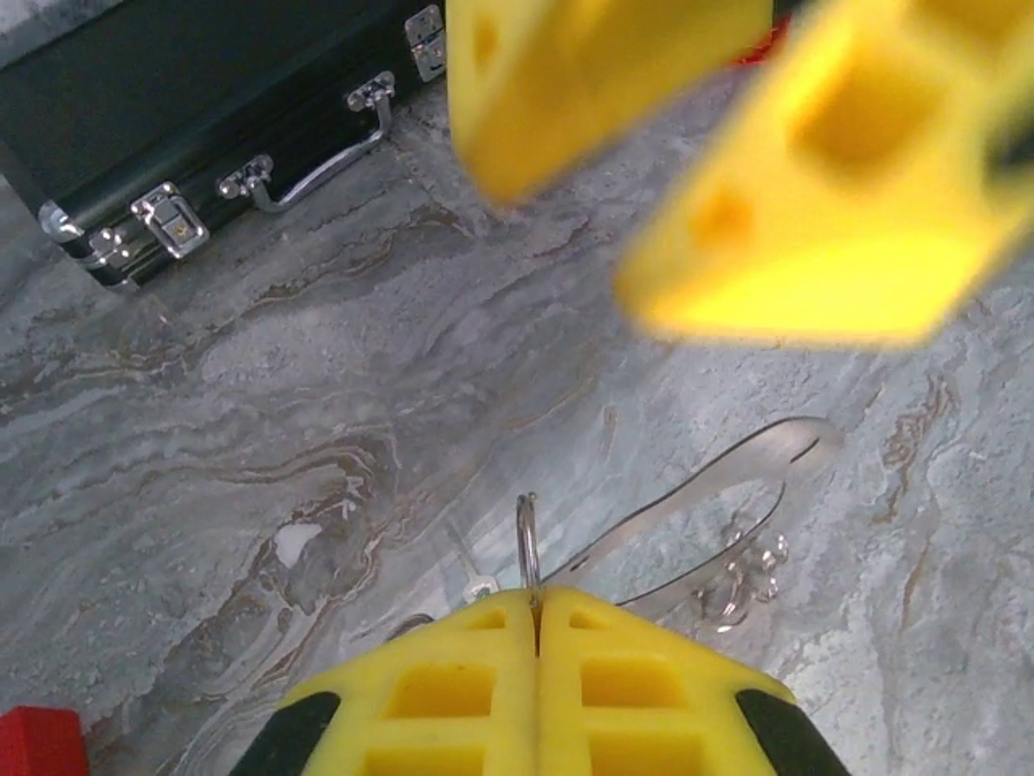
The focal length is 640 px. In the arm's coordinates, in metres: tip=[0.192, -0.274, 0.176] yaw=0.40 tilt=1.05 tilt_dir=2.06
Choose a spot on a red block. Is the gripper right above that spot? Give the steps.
Red block: pixel (41, 739)
Where the gripper would land: (604, 737)
Error right in the image ≈ -0.205 m
Error up in the image ≈ 0.000 m
Image right, in the arm's axes = (cos(yaw), sin(yaw)) = (cos(0.40), sin(0.40)) = (0.921, 0.389)
Image up, in the arm's axes = (-sin(yaw), cos(yaw)) = (-0.389, 0.921)
Move = error right × image right + error up × image up = -0.205 × (0.921, 0.389) + 0.000 × (-0.389, 0.921) = (-0.189, -0.080) m
Goal = tip + move = (0.192, -0.274) + (-0.189, -0.080) = (0.003, -0.354) m
Length of the move = √((-0.189)² + (-0.080)²) = 0.205 m
Lined up (within 0.02 m)? 0.205 ≥ 0.02, so no
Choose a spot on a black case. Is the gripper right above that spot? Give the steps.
Black case: pixel (173, 117)
Where the gripper would land: (604, 737)
Error right in the image ≈ -0.214 m
Error up in the image ≈ 0.300 m
Image right, in the arm's axes = (cos(yaw), sin(yaw)) = (cos(0.40), sin(0.40)) = (0.921, 0.389)
Image up, in the arm's axes = (-sin(yaw), cos(yaw)) = (-0.389, 0.921)
Move = error right × image right + error up × image up = -0.214 × (0.921, 0.389) + 0.300 × (-0.389, 0.921) = (-0.314, 0.193) m
Goal = tip + move = (0.192, -0.274) + (-0.314, 0.193) = (-0.122, -0.081) m
Length of the move = √((-0.314)² + 0.193²) = 0.369 m
Lined up (within 0.02 m)? 0.369 ≥ 0.02, so no
